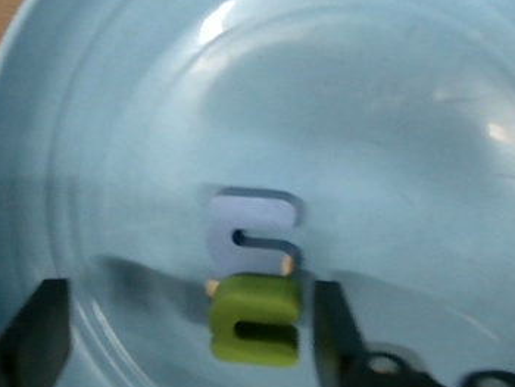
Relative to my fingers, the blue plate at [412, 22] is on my right.
